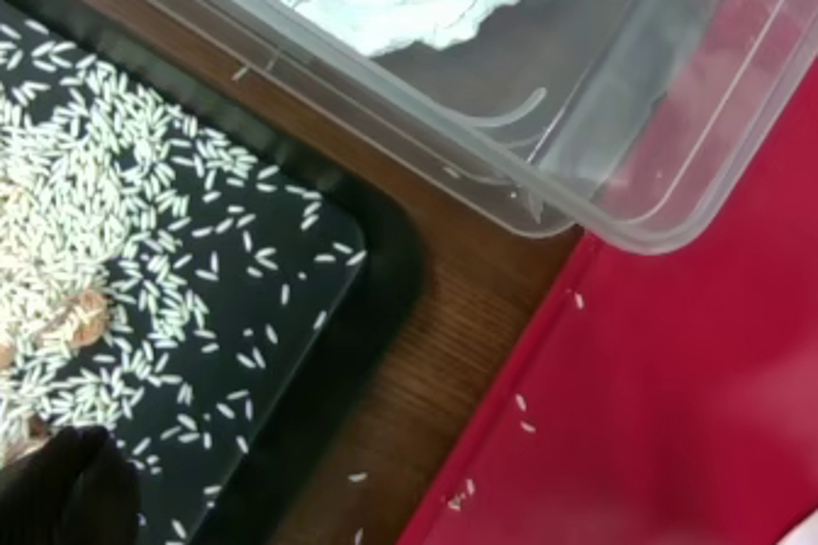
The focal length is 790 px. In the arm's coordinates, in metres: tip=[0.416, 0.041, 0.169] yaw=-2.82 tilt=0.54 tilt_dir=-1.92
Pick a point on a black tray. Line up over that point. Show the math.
Black tray: at (342, 312)
Where the gripper would land: (322, 268)
Error right in the picture ≈ 0.007 m
Error up in the picture ≈ -0.015 m
Picture right, in the arm's axes = (cos(yaw), sin(yaw)) = (cos(-2.82), sin(-2.82)) = (-0.949, -0.316)
Picture up, in the arm's axes = (-sin(yaw), cos(yaw)) = (0.316, -0.949)
Move = error right × picture right + error up × picture up = 0.007 × (-0.949, -0.316) + (-0.015) × (0.316, -0.949) = (-0.011, 0.012) m
Goal = tip + move = (0.416, 0.041) + (-0.011, 0.012) = (0.405, 0.053) m
Length of the move = √((-0.011)² + 0.012²) = 0.016 m
Lined up already (within 0.02 m)? 0.016 < 0.02, so yes
